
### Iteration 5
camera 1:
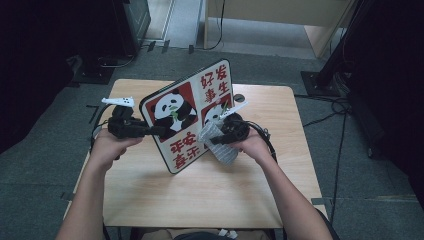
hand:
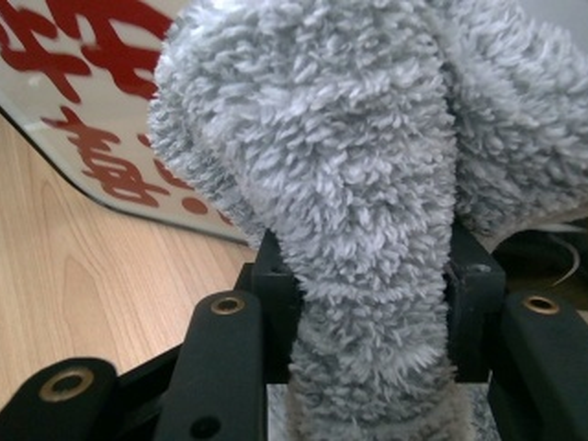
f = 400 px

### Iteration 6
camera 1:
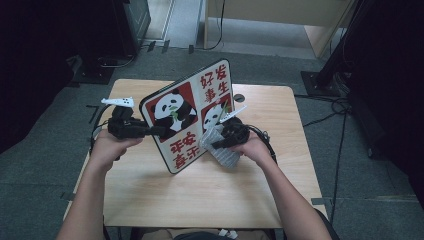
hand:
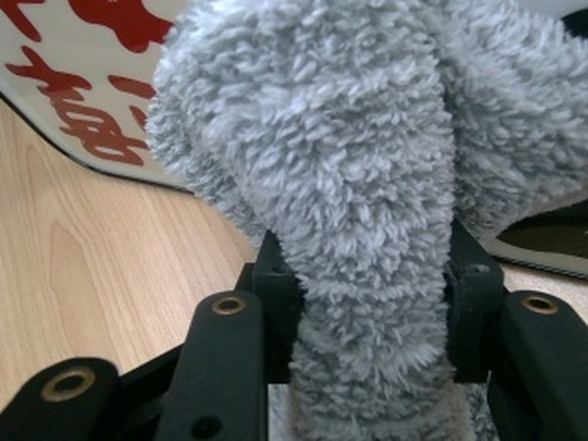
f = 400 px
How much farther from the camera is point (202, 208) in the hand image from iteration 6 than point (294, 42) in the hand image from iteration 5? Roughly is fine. 120 mm
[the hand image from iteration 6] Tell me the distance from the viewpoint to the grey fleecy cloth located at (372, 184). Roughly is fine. 73 mm
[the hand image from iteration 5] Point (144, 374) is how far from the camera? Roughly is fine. 68 mm
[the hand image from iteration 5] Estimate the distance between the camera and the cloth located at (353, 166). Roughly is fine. 71 mm
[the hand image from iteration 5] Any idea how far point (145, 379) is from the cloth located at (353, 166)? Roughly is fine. 50 mm
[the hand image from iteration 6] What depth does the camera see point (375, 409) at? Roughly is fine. 80 mm
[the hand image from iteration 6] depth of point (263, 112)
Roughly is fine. 73 mm
